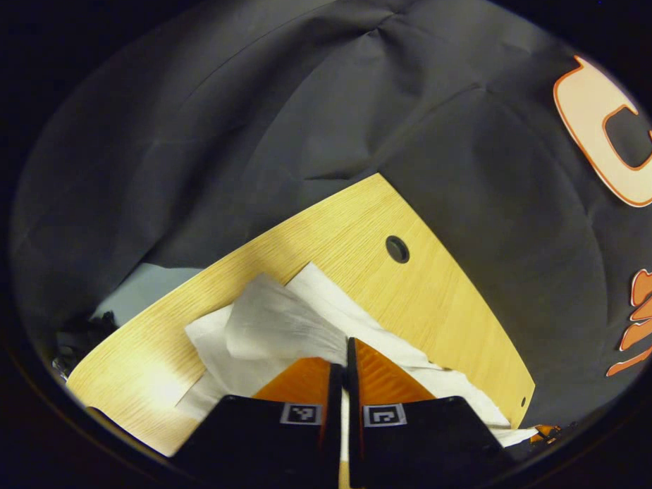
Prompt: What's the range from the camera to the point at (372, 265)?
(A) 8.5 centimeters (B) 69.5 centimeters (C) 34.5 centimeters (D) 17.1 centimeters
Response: (C)

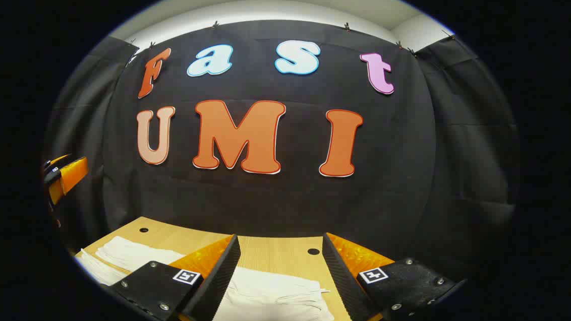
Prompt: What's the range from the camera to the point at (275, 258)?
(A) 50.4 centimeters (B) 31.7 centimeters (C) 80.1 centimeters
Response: (A)

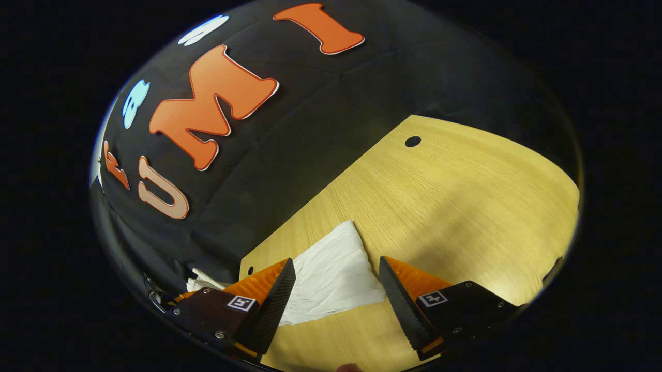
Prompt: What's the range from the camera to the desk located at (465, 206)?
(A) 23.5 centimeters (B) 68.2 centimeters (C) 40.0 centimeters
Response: (A)

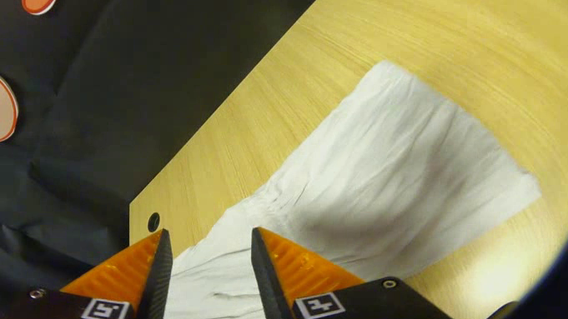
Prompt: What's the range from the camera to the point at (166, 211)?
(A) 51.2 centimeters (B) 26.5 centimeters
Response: (A)

